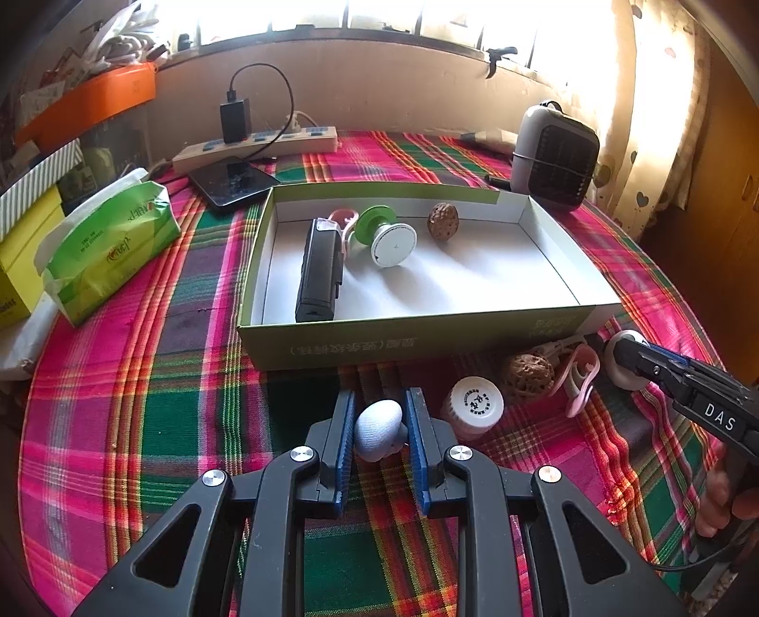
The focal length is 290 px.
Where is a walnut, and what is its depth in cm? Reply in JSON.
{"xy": [442, 220], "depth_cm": 20.9}
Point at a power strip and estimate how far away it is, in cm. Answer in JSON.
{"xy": [255, 147], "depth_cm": 32.9}
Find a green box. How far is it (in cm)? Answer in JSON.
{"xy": [412, 342], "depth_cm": 14.0}
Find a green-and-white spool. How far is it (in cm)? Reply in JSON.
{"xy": [386, 237], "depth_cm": 17.9}
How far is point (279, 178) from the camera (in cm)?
29.3
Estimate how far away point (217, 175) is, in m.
0.279
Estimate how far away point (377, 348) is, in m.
0.139
